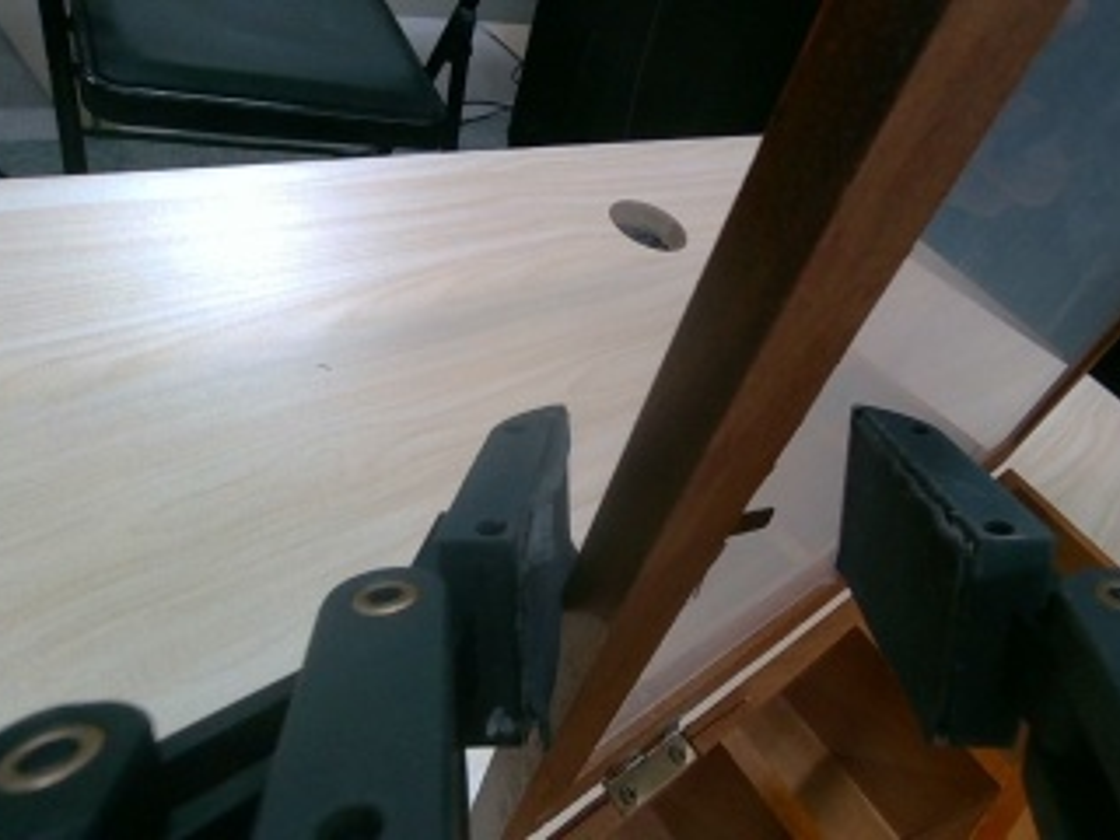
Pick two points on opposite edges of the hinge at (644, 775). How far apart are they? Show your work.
Actual size ≈ 2.2 cm
Endpoints: (614, 800), (688, 741)
Size in pixels = √((688 - 614)² + (800 - 741)²) = 95 px
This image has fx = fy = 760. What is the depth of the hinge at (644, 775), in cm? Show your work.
Distance = focal length · actual size / size in pixels = 760 · 2.2 / 95 = 17.6 cm
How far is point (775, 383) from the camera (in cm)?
6.6
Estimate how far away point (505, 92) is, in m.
1.692
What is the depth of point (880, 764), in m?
0.243
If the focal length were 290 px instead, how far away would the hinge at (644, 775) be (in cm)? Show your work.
Distance = focal length · actual size / size in pixels = 290 · 2.2 / 95 = 6.7 cm
